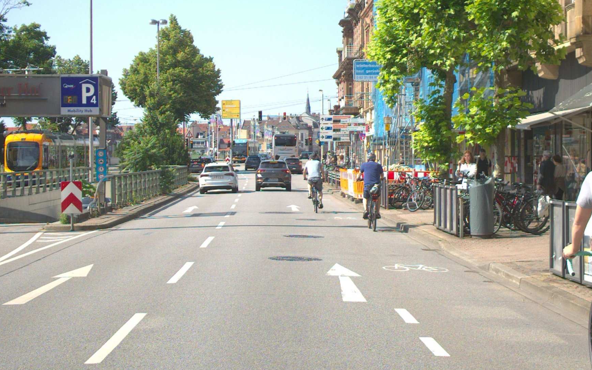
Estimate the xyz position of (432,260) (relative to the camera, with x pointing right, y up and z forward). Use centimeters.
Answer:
(221, -122, 1893)

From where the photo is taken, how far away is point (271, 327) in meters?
10.9

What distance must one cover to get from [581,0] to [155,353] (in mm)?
22422

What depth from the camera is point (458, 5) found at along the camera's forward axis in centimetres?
2549

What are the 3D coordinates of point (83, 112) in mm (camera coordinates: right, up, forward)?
(-5989, 2043, 32893)

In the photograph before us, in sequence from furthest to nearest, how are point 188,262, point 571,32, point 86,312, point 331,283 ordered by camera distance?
point 571,32
point 188,262
point 331,283
point 86,312

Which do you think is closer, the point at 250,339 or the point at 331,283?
the point at 250,339

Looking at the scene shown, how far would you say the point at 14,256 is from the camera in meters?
19.7

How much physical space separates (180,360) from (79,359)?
82cm

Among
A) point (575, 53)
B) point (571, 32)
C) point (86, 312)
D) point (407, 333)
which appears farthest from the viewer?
point (571, 32)

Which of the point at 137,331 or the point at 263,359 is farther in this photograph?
the point at 137,331

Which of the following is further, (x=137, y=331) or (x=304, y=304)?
(x=304, y=304)

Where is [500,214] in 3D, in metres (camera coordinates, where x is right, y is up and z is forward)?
(3.81, -0.56, 21.76)

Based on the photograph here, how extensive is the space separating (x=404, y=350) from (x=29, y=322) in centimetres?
394

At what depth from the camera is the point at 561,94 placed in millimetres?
33044

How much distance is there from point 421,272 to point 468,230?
5849mm

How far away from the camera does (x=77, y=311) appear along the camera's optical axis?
40.5 ft

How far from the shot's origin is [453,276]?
53.0ft

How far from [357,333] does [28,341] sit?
2.92 meters

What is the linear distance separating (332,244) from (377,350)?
1163cm

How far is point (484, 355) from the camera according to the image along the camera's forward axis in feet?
31.6

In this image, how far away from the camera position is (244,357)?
9221mm

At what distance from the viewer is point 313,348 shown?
9.72m
